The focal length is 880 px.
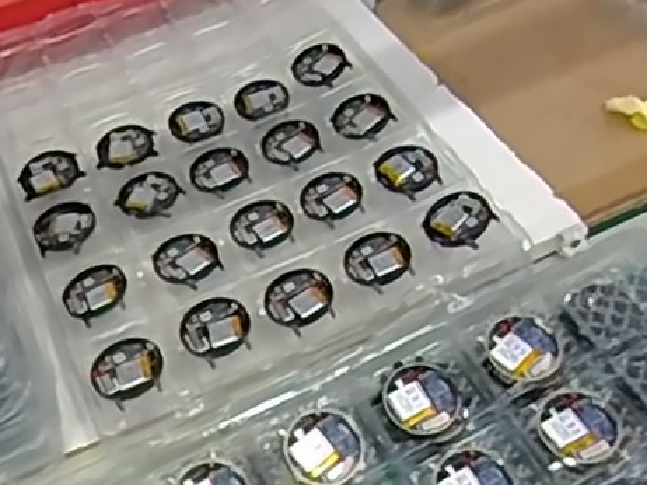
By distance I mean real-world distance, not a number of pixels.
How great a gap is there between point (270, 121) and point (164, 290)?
0.181 meters

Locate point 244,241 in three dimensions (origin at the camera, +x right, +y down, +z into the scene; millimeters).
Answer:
(-55, 0, 611)

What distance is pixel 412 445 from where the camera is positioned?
515 mm

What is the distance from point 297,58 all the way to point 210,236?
0.201 m

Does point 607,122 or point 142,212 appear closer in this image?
point 142,212

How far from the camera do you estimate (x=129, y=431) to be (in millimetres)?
510

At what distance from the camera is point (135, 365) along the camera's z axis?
53.7 centimetres

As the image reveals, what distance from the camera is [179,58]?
78.0 centimetres

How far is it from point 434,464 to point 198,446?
0.444 ft

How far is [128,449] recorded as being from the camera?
1.655 feet

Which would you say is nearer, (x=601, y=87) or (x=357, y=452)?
(x=357, y=452)

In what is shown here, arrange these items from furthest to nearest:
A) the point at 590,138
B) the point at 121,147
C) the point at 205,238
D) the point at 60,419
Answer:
1. the point at 590,138
2. the point at 121,147
3. the point at 205,238
4. the point at 60,419

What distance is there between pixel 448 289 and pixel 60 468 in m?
0.262

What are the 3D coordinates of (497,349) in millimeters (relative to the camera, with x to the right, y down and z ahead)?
(105, 64, 537)

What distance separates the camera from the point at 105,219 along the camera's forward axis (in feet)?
2.078

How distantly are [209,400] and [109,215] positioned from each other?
0.596 feet

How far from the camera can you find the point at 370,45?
2.637 ft

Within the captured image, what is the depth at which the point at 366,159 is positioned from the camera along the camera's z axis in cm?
65.2

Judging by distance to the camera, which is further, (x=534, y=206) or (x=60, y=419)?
(x=534, y=206)

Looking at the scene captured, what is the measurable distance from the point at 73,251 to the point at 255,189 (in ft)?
0.452

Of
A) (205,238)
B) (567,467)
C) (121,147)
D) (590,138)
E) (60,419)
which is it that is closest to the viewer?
(567,467)

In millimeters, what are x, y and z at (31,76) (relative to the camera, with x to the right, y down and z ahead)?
(-256, -146, 762)

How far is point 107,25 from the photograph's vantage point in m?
0.803
